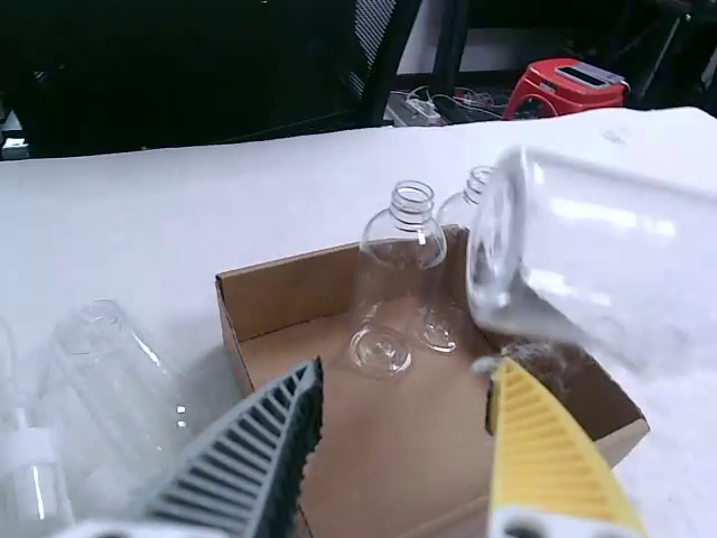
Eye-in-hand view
How far does the camera sit from pixel 411,47, in centimetres?

211.6

the depth at the cardboard box at 263,294, in centimetres?

28.6

Which is further off, pixel 203,275 or pixel 626,118?

pixel 626,118

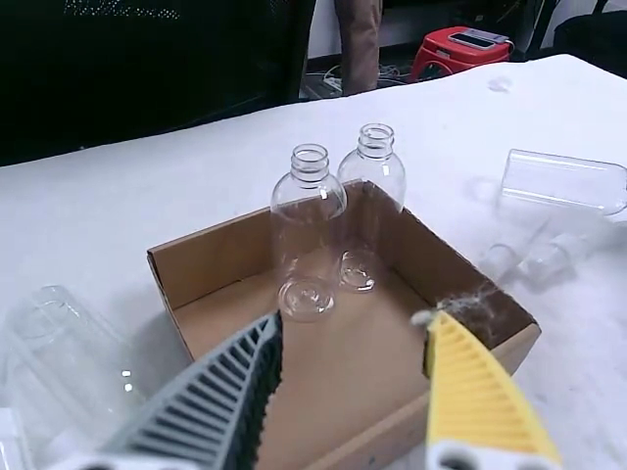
How far does the camera sit from the box at 197,269, in centimetres?

28.6

the depth at pixel 579,195, in centimetres?

39.9

Which is further off, pixel 334,64 or pixel 93,33?

pixel 334,64

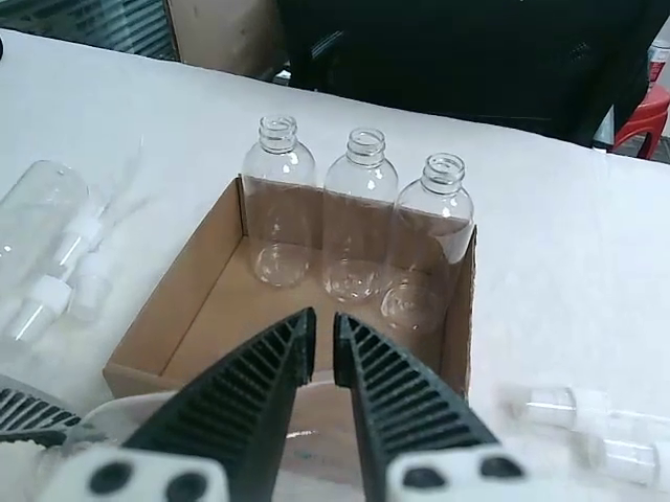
How far does the camera sit from pixel 427,378, in centimetres?

10.4

the depth at the box at 209,292, in centimetres?

30.6

Which is further off, pixel 293,39 or pixel 128,465?

pixel 293,39

